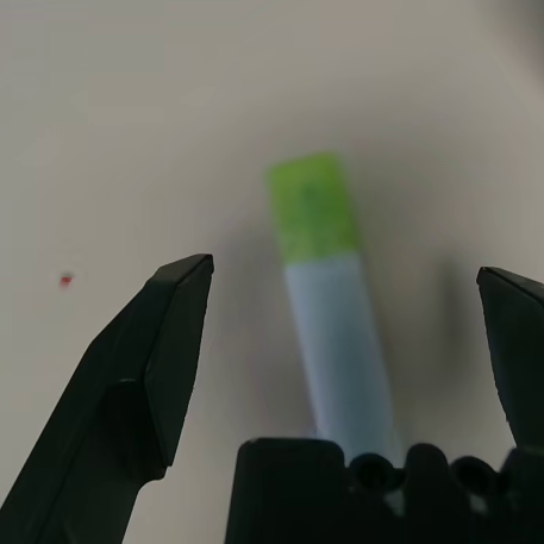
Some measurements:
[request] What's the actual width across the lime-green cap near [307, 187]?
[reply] 2.5 cm
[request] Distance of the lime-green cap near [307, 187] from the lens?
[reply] 15.4 cm
